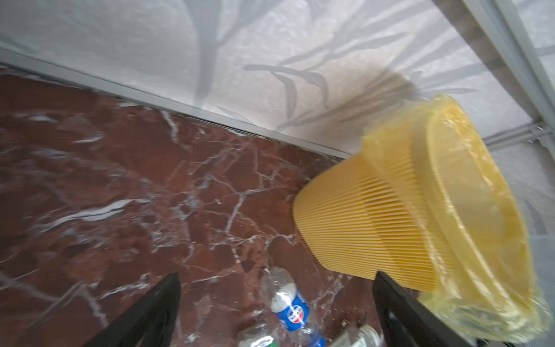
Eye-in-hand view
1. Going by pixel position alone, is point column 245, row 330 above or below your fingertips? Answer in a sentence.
In the image, point column 245, row 330 is below the fingertips.
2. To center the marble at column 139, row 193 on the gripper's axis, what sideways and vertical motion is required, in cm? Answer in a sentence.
Aligning the claw with the marble at column 139, row 193 in the gripper frame takes 22.3 centimeters left and 8.5 centimeters down.
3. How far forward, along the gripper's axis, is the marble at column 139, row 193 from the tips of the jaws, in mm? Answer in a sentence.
The axial distance from the jaws to the marble at column 139, row 193 is 215 millimeters.
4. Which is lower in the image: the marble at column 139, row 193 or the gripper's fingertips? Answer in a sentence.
In the image, the gripper's fingertips appear lower than the marble at column 139, row 193.
